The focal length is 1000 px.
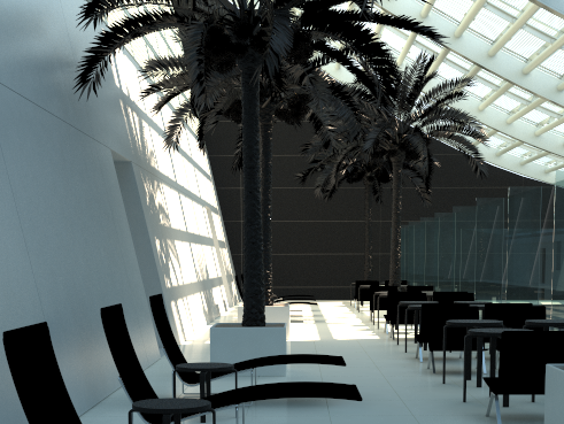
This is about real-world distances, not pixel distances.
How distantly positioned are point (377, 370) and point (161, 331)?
13.9ft

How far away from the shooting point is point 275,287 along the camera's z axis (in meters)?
38.2

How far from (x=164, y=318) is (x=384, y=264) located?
1090 inches

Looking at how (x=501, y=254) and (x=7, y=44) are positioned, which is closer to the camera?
(x=7, y=44)

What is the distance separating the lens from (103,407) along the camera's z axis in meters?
10.3

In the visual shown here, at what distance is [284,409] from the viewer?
33.0ft

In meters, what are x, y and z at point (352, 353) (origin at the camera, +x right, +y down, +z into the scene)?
(1.15, 2.30, 16.27)

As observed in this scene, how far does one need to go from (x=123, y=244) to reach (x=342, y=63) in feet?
13.3

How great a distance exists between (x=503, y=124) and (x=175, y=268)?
49.9ft

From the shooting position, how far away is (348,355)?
52.1ft

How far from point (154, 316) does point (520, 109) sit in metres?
21.6

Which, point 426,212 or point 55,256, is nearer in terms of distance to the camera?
point 55,256

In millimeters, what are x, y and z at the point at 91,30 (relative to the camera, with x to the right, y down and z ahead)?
(-3040, -2835, 16710)

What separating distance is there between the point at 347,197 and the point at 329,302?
4511 millimetres

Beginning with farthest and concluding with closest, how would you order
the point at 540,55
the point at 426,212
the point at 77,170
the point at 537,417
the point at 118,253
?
the point at 426,212 > the point at 540,55 > the point at 118,253 > the point at 77,170 > the point at 537,417

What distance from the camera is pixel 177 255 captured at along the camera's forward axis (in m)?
21.0

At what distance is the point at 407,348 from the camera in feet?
56.1

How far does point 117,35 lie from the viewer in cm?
1343

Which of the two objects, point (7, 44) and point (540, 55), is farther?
point (540, 55)

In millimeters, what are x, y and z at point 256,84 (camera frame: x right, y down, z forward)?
(-335, -1656, 13788)

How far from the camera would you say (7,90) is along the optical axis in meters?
10.2

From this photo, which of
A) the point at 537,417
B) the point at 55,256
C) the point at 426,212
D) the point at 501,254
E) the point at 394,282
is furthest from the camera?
the point at 426,212

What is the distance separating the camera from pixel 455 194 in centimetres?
3829
